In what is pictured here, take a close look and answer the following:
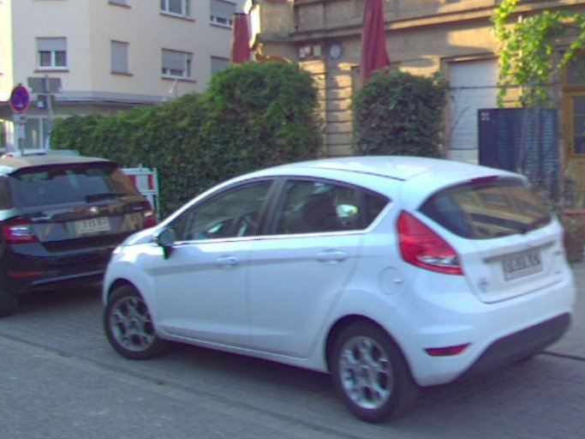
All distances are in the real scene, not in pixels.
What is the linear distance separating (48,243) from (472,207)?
4710 mm

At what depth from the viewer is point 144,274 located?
6.51 m

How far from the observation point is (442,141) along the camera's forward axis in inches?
414

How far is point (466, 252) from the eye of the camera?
15.2ft

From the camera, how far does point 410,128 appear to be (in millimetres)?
10475

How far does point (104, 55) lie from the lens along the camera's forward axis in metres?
35.8

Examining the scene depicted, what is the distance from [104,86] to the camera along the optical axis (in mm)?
35889

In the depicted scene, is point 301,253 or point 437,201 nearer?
point 437,201

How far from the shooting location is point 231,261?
19.0 feet

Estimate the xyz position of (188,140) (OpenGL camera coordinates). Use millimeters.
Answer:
(-1574, 1226, -13922)

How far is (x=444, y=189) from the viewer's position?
190 inches

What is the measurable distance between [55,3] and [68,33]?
1217 mm

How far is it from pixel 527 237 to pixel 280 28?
60.2ft

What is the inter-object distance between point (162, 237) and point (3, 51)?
32.0 meters

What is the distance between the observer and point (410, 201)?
15.9 ft

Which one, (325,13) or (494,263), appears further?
(325,13)

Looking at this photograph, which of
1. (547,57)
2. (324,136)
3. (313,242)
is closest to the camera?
(313,242)

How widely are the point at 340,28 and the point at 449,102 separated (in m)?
11.3

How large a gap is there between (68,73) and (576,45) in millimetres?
24291

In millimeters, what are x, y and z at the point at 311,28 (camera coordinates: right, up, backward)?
(517, 4763, -21996)

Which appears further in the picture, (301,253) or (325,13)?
(325,13)

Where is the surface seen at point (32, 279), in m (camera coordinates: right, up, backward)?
(-2.29, -0.51, -8.33)

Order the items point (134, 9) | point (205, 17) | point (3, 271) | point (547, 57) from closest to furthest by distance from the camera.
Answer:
point (3, 271)
point (547, 57)
point (134, 9)
point (205, 17)
